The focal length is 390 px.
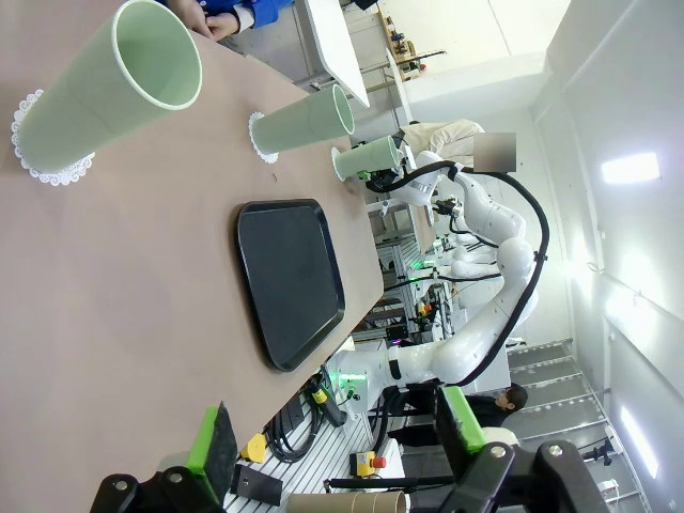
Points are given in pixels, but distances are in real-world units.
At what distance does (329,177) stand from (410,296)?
1568 millimetres

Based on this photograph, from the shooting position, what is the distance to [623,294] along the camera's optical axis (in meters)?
2.67

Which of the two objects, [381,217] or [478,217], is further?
[381,217]

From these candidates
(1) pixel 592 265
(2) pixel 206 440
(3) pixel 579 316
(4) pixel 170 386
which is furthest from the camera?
(3) pixel 579 316

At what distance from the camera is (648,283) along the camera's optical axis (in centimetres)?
223.5

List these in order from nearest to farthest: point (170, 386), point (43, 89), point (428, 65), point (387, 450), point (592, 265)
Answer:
point (43, 89) < point (170, 386) < point (387, 450) < point (592, 265) < point (428, 65)

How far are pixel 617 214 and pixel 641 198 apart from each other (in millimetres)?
479

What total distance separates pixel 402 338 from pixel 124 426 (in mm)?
2332

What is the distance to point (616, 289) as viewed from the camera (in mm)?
2803

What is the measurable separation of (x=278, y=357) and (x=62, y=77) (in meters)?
0.47

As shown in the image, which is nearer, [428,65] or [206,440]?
[206,440]

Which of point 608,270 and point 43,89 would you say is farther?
point 608,270

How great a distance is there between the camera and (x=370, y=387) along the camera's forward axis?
106.5 cm

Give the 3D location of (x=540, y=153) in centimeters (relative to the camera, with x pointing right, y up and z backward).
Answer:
(248.8, 134.9, -416.3)

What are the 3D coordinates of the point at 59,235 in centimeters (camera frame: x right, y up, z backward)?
(-23.3, 2.3, -26.6)

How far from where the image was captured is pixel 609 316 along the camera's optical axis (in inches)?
117.61

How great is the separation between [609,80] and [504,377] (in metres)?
2.39

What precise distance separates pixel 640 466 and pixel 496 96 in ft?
13.27

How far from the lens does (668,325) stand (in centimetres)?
194.2

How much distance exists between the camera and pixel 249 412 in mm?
474

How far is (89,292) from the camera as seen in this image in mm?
289

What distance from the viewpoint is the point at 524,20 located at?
378.1 centimetres

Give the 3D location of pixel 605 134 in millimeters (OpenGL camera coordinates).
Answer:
(2246, 1083, -2562)
